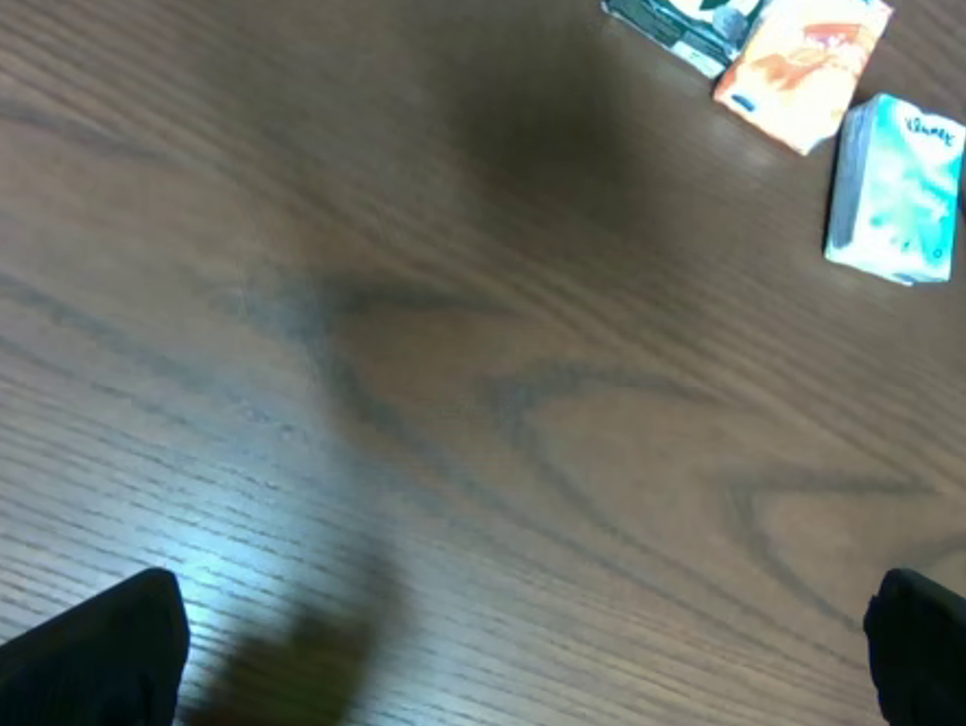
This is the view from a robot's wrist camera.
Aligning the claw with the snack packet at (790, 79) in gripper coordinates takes 12 cm right and 5 cm up.
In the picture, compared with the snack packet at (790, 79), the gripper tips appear lower.
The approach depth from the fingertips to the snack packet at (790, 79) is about 25 cm.
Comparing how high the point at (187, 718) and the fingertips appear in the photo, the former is lower.
